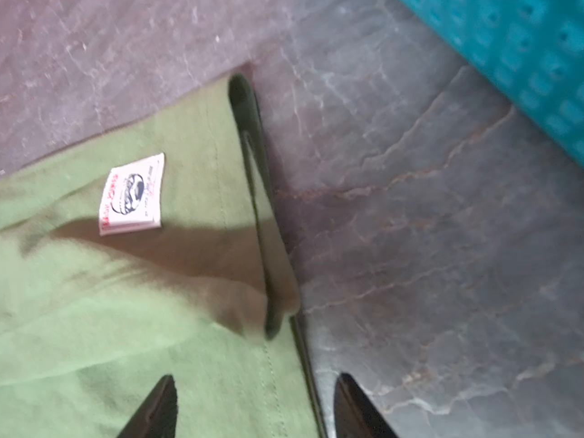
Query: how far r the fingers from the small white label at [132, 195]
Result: 4.5 inches
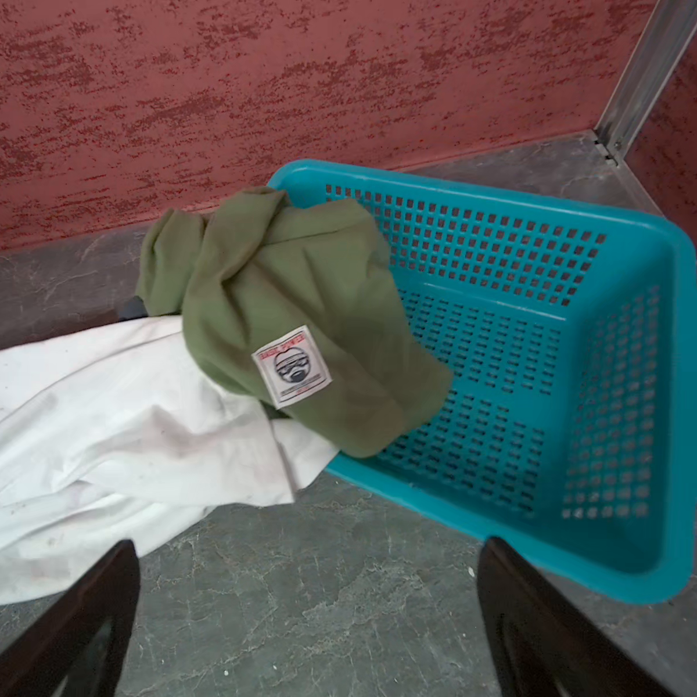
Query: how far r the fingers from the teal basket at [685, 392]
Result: 10.5 inches
